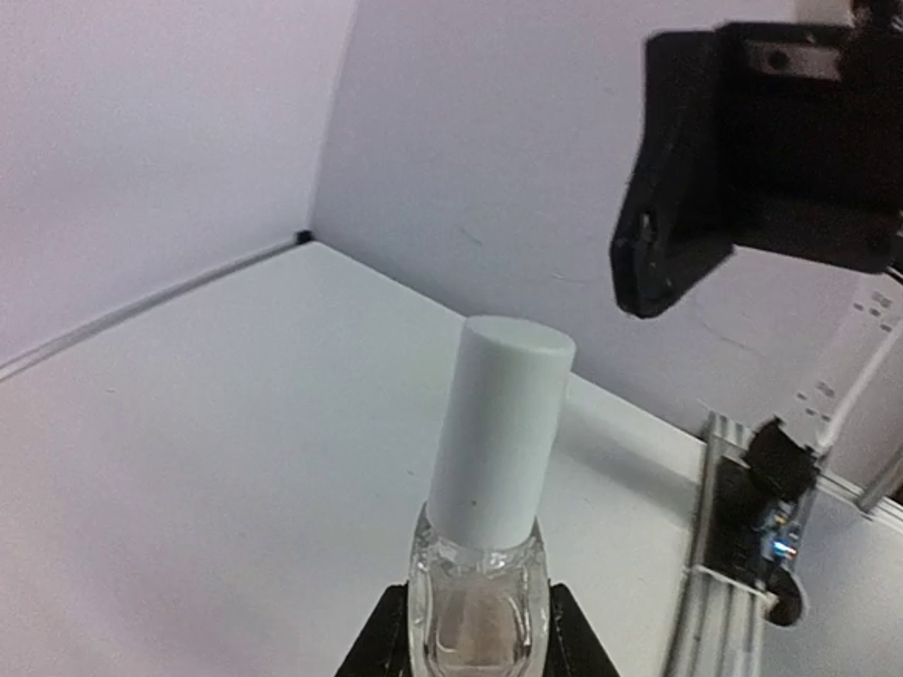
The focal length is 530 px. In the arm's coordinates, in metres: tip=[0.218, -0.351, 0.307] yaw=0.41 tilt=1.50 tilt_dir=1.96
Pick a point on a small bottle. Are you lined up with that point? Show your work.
Small bottle: at (480, 585)
Where the gripper would land if it went straight down: (483, 602)
Gap right in the picture ≈ -0.007 m
Gap up in the picture ≈ -0.011 m, after correcting for the viewing angle (in raw pixels, the point is above the landing spot)
Picture right, in the arm's axes = (cos(yaw), sin(yaw)) = (cos(0.41), sin(0.41)) = (0.917, 0.399)
Picture up, in the arm's axes = (-sin(yaw), cos(yaw)) = (-0.399, 0.917)
Move = gap right × picture right + gap up × picture up = -0.007 × (0.917, 0.399) + (-0.011) × (-0.399, 0.917) = (-0.002, -0.013) m
Target = tip + move = (0.218, -0.351) + (-0.002, -0.013) = (0.216, -0.364) m
Length of the move = √((-0.002)² + (-0.013)²) = 0.013 m
Lined up (within 0.02 m)? 0.013 < 0.02, so yes
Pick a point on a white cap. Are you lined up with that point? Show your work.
White cap: at (514, 362)
Where the gripper would land if it went straight down: (483, 602)
Gap right in the picture ≈ -0.012 m, after correcting for the viewing angle (in raw pixels, the point is right of the landing spot)
Gap up in the picture ≈ 0.002 m
Picture right, in the arm's axes = (cos(yaw), sin(yaw)) = (cos(0.41), sin(0.41)) = (0.917, 0.399)
Picture up, in the arm's axes = (-sin(yaw), cos(yaw)) = (-0.399, 0.917)
Move = gap right × picture right + gap up × picture up = -0.012 × (0.917, 0.399) + 0.002 × (-0.399, 0.917) = (-0.012, -0.003) m
Target = tip + move = (0.218, -0.351) + (-0.012, -0.003) = (0.206, -0.354) m
Length of the move = √((-0.012)² + (-0.003)²) = 0.012 m
Lined up (within 0.02 m)? 0.012 < 0.02, so yes
